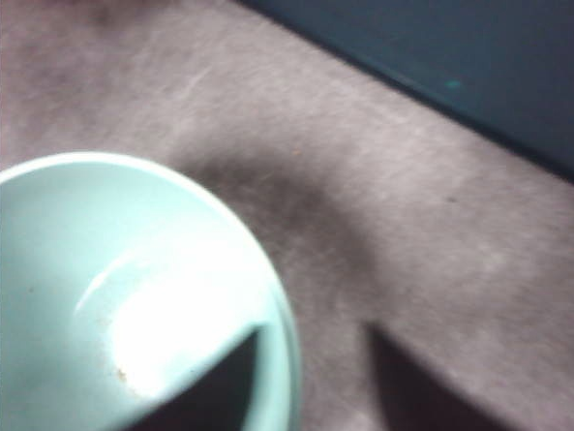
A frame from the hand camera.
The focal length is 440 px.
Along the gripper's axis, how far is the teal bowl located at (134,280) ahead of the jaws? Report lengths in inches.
1.6 inches ahead.
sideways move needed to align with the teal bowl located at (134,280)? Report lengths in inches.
2.6 inches left, more or less.
